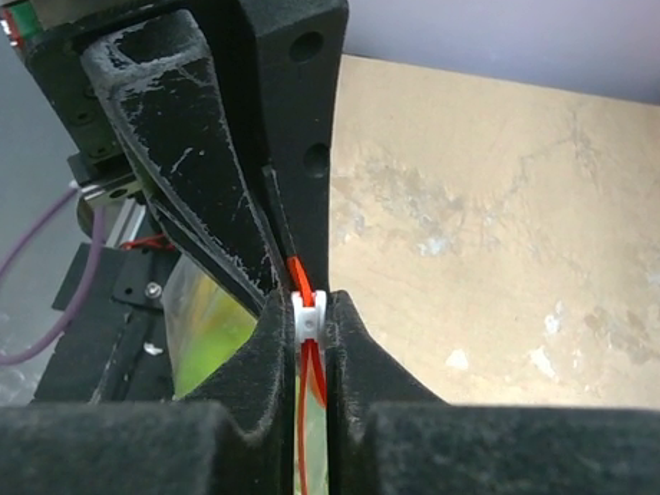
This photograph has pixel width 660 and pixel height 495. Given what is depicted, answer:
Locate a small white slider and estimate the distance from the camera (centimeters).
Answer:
(307, 312), 12.4 centimeters

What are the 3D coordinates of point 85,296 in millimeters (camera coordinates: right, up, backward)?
(-207, -41, -470)

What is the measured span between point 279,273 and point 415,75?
0.536m

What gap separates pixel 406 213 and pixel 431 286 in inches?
3.10

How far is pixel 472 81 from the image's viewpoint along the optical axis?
0.632 meters

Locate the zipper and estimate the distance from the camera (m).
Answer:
(299, 273), 0.148 m

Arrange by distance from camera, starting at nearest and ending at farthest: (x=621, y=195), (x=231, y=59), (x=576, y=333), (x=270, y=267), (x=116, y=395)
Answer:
1. (x=231, y=59)
2. (x=270, y=267)
3. (x=116, y=395)
4. (x=576, y=333)
5. (x=621, y=195)

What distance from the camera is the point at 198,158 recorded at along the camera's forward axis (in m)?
0.121

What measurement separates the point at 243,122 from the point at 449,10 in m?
0.558

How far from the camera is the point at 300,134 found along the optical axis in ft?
0.433

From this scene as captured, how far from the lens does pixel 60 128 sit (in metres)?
0.567

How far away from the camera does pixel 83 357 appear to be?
44.8 centimetres

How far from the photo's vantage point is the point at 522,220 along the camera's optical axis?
1.773ft

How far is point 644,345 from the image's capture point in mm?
481

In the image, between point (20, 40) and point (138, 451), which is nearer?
point (138, 451)

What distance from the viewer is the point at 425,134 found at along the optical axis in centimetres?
59.1

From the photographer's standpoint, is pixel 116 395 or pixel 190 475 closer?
pixel 190 475

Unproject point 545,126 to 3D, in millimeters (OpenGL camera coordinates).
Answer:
(229, 128, -601)

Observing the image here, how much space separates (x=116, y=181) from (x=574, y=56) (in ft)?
2.002
